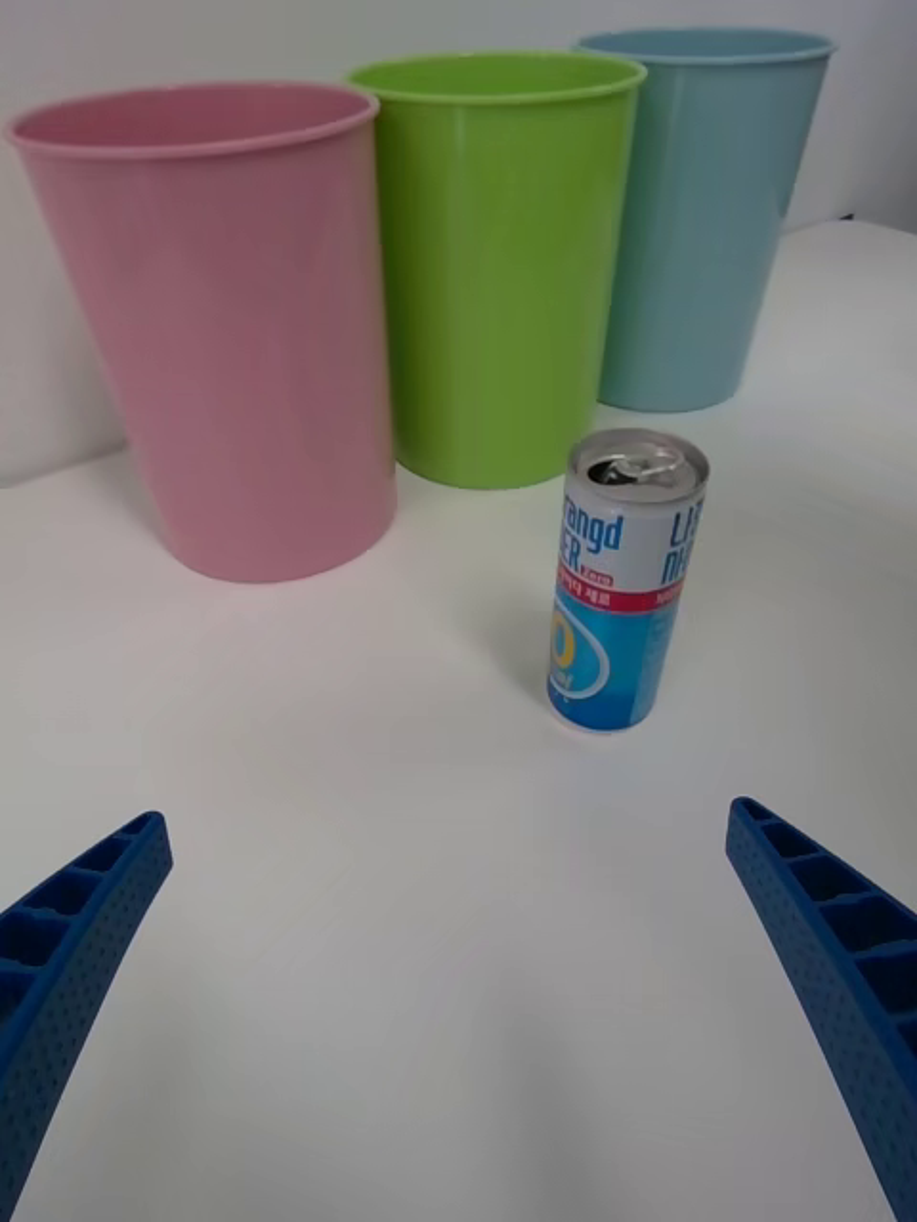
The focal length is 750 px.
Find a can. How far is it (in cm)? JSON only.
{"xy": [623, 579], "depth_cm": 28.6}
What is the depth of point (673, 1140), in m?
0.23
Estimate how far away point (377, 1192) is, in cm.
21.8
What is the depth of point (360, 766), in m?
0.34
